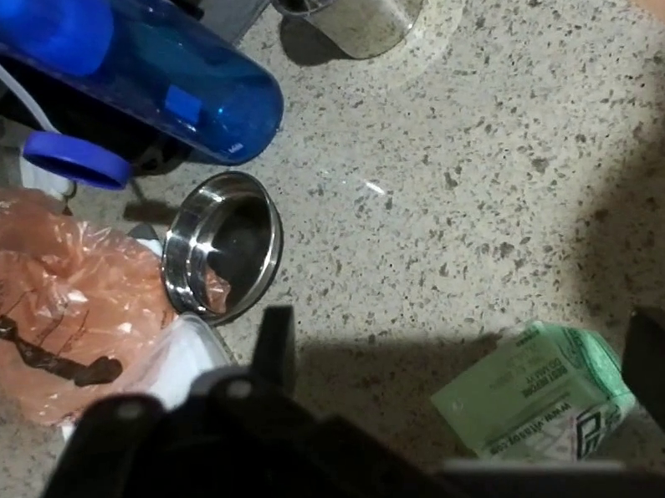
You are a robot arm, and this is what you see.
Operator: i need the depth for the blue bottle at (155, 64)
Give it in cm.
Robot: 43.8
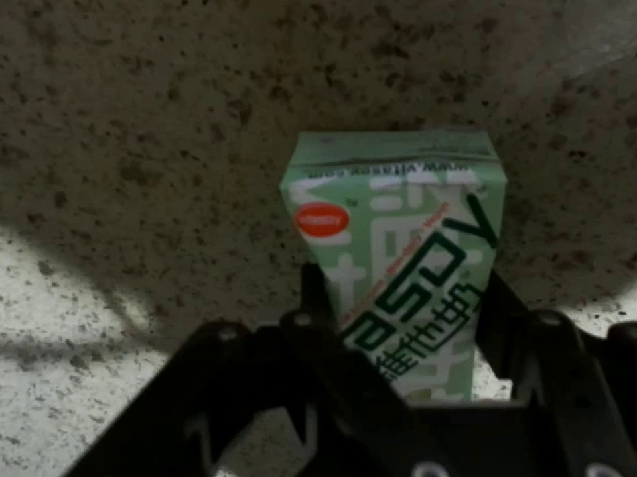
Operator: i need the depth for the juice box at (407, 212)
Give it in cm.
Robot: 14.1
